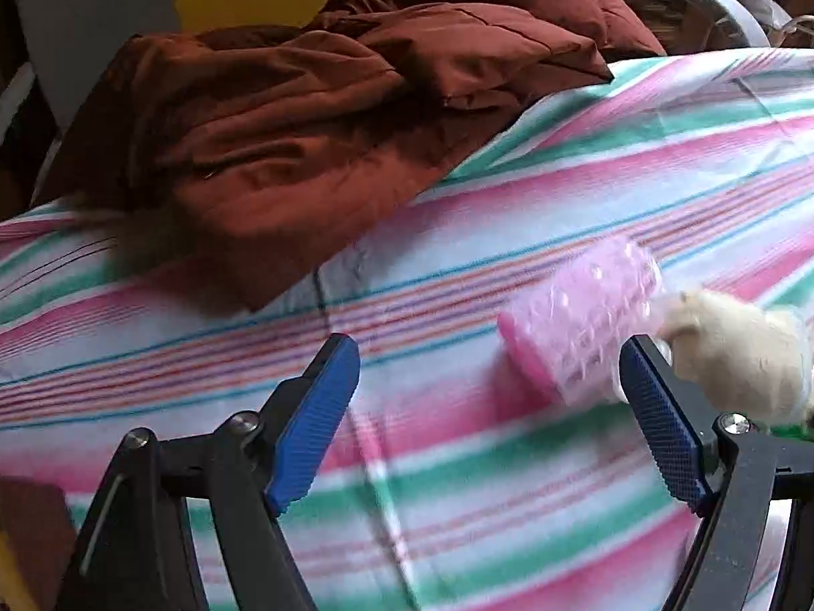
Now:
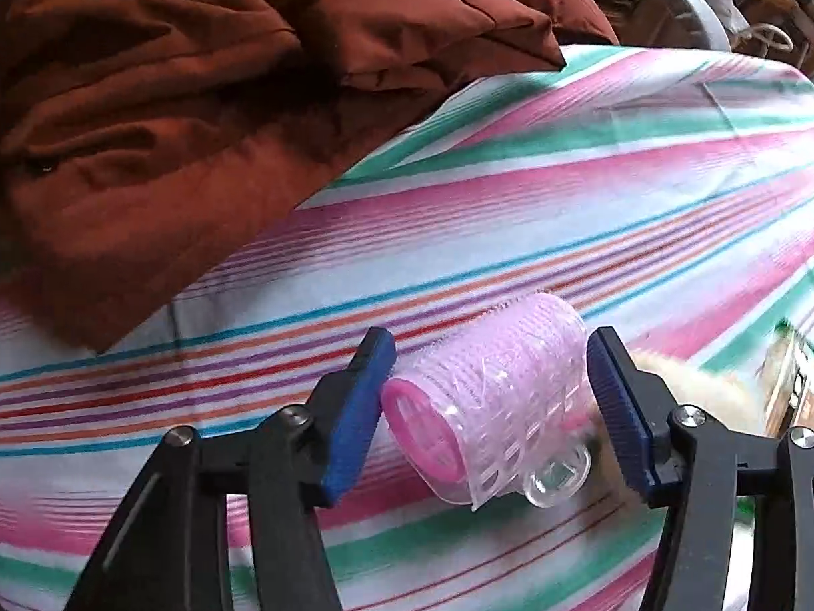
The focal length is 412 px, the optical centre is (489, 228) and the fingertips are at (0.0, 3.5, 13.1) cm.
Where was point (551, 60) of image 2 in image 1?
[600, 75]
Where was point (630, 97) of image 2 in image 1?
[673, 97]
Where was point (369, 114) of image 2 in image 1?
[464, 128]
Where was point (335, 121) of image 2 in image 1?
[439, 134]
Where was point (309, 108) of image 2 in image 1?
[418, 126]
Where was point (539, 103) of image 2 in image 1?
[597, 109]
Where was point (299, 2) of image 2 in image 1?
[397, 48]
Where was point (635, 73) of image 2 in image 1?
[675, 76]
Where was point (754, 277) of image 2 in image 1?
[800, 239]
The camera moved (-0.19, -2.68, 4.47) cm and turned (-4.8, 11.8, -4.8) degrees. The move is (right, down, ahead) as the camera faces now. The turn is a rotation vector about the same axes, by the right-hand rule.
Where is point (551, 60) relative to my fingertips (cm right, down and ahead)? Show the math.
Same point in image 1: (600, 75)
Lens distortion: too large to triangulate
Depth ≈ 20.0 cm
Right of the camera ≈ 3.2 cm
Down from the camera ≈ -8.7 cm
From the fingertips = (right, down, depth) - fingertips = (3.2, -8.7, 20.0) - (0.0, 3.5, 13.1) = (3.2, -12.2, 6.9) cm
If I closed now, would that point be between the fingertips? no
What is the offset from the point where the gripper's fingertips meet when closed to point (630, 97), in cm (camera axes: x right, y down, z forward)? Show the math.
Same point in image 1: (673, 97)
Lens distortion: too large to triangulate
Depth ≈ 23.2 cm
Right of the camera ≈ 8.6 cm
Down from the camera ≈ -8.0 cm
From the fingertips = (right, down, depth) - fingertips = (8.6, -8.0, 23.2) - (0.0, 3.5, 13.1) = (8.6, -11.5, 10.1) cm
If I closed now, would that point be between the fingertips? no
